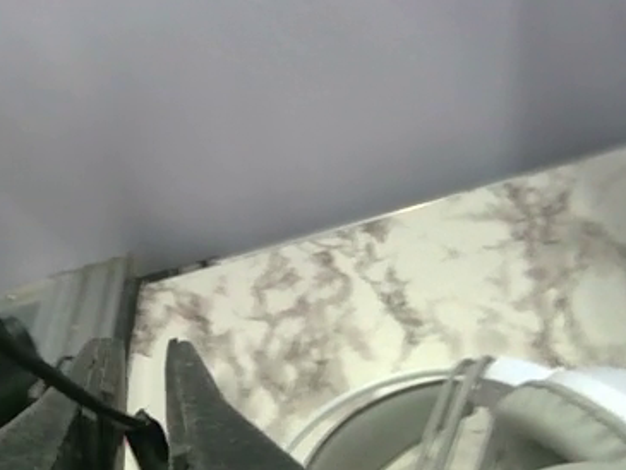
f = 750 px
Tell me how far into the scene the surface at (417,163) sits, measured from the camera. 74.7 centimetres
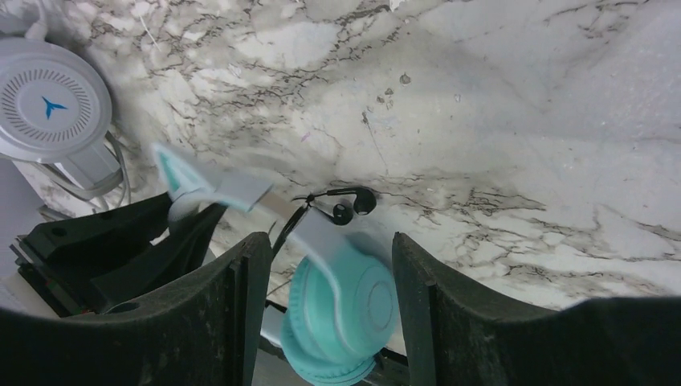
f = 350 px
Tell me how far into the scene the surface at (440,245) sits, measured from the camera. 23.8 centimetres
